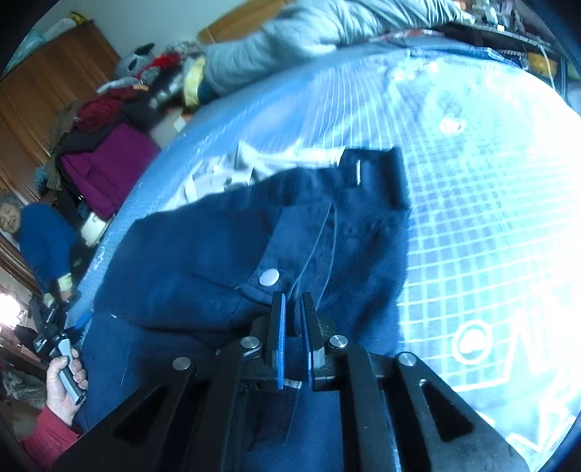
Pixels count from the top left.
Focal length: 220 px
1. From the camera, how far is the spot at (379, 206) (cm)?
Estimated at 17.5 cm.
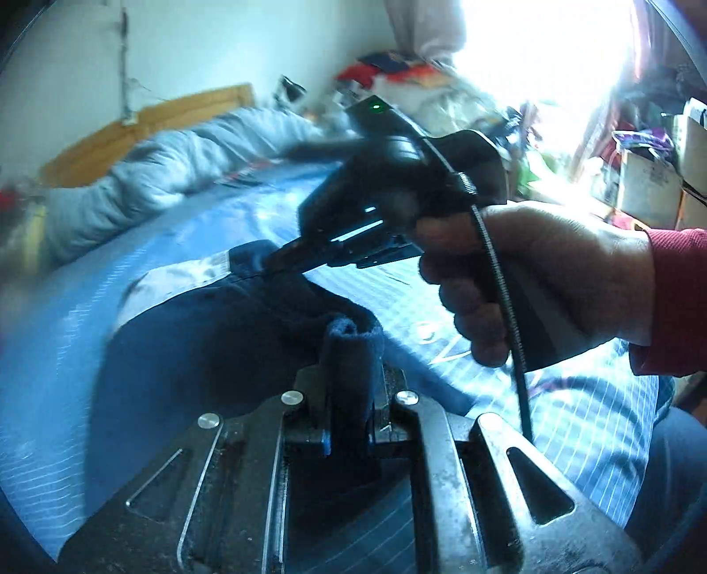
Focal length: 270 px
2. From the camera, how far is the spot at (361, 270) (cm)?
Estimated at 36.8 cm.
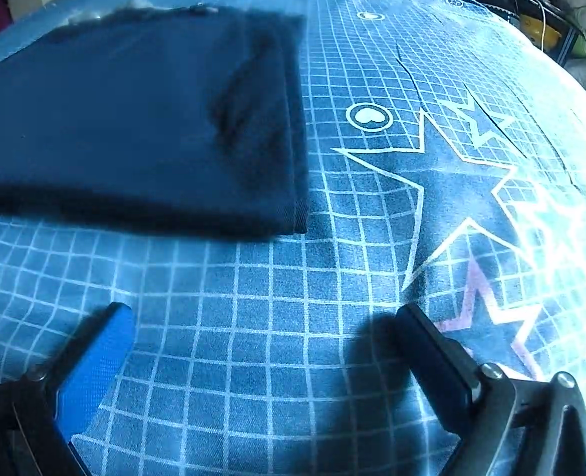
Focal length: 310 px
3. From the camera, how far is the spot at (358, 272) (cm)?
Estimated at 12.7 cm.
